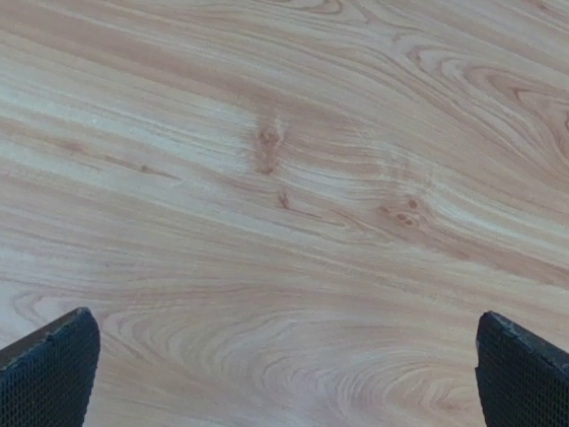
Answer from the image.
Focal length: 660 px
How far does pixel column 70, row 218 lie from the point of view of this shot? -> Roughly 33 cm.
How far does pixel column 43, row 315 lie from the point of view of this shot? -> Roughly 32 cm.
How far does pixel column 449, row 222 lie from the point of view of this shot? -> Roughly 39 cm.
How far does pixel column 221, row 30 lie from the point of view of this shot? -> Roughly 38 cm.
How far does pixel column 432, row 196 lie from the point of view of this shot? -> Roughly 39 cm.
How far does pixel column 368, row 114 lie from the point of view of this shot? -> Roughly 39 cm.
